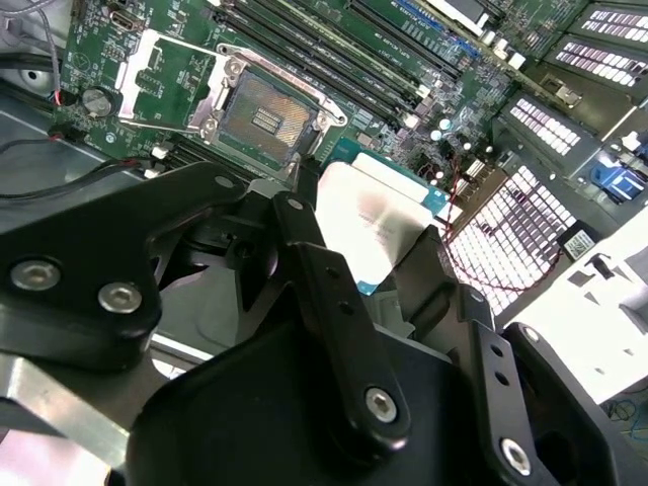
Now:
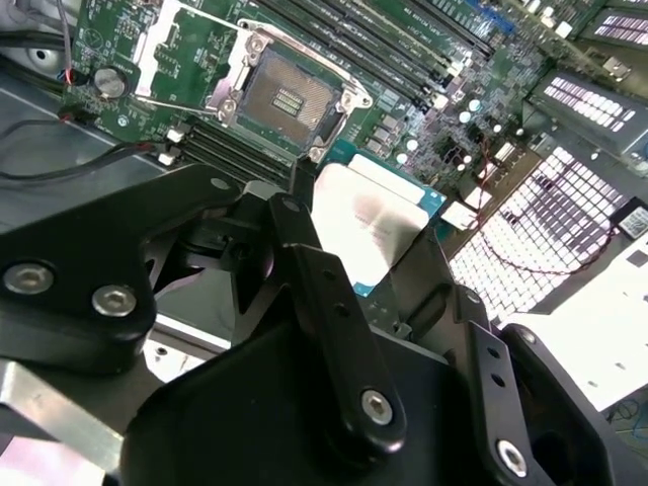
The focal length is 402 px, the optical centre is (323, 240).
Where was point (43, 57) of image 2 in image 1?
[34, 77]
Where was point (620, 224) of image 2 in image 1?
[565, 245]
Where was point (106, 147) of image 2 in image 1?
[95, 163]
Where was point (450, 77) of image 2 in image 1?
[419, 98]
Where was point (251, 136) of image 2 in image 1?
[233, 152]
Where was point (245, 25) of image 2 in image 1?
[224, 49]
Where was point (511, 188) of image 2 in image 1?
[480, 204]
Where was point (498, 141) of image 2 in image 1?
[470, 157]
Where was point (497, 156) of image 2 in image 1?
[468, 172]
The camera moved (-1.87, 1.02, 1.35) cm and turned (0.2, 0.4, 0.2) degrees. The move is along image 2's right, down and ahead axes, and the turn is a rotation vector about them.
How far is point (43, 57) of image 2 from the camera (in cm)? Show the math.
In image 1: (34, 77)
Lens distortion: small
With the camera's turn undone = (34, 77) rotated by (-0.2, -0.4, -0.2) degrees = (30, 79)
Disparity in y = 79 - 57 = 22 px
Pixels from centre = 79 - 240 = -161 px
Depth = (focal length × move down - pixels from centre × move ahead) / disparity = (402 × 1.02 - (-161) × 1.35) / 22 = (410.04 - (-217.35)) / 22 = 627.39 / 22 = 28.5 cm
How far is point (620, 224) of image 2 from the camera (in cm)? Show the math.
In image 1: (565, 245)
Lens distortion: small
With the camera's turn undone = (565, 245) rotated by (-0.2, -0.4, -0.2) degrees = (561, 246)
Disparity in x = 561 - 620 = -59 px
Pixels from centre = 561 - 323 = 238 px
Depth = (focal length × move right - pixels from centre × move ahead) / disparity = (402 × (-1.87) - 238 × 1.35) / (-59) = (-751.74 - 321.3) / (-59) = -1073.04 / (-59) = 18.2 cm
